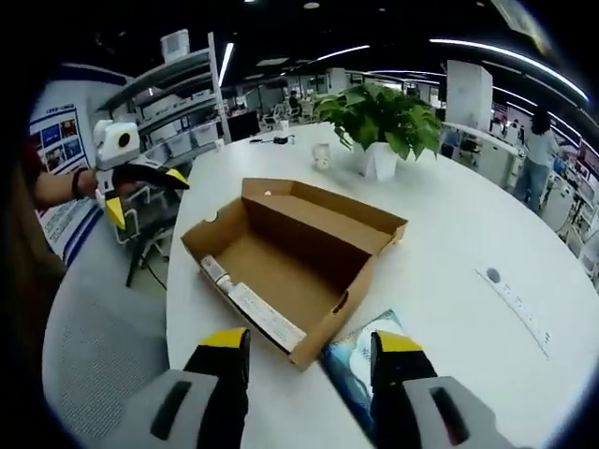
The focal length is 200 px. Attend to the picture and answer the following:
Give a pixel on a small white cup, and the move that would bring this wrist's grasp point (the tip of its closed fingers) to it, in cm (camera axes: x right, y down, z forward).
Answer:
(321, 154), offset (2.9, -35.1, 50.5)

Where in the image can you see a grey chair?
(94, 346)

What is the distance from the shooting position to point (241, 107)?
4.520 meters

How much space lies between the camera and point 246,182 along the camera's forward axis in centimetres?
38.4

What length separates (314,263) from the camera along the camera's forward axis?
33.2 centimetres

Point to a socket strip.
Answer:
[510,299]

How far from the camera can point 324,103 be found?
473 millimetres

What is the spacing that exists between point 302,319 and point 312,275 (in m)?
0.081

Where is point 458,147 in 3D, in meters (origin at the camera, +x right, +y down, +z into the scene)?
(2.941, -1.860, 2.770)

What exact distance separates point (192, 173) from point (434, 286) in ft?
3.690

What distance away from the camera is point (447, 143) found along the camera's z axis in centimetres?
279.9

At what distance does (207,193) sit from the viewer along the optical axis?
2.104ft

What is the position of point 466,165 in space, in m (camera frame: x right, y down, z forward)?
(3.052, -1.480, 2.739)

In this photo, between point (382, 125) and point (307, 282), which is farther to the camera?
point (382, 125)

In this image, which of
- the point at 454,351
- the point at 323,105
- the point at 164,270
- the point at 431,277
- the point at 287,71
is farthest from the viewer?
the point at 287,71

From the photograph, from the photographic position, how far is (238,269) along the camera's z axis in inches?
13.65

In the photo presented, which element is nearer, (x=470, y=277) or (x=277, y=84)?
(x=470, y=277)

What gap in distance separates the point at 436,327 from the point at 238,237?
409 millimetres

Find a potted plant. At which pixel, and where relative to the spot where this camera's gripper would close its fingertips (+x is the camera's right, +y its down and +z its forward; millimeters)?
[384, 122], offset (188, -374, 306)

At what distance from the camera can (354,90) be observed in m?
0.388

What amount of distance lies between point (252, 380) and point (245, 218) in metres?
0.311

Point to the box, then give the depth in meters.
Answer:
[309,245], 0.314 meters

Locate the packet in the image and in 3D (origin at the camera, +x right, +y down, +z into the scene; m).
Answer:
[356,374], at (0.044, 0.126, 0.152)
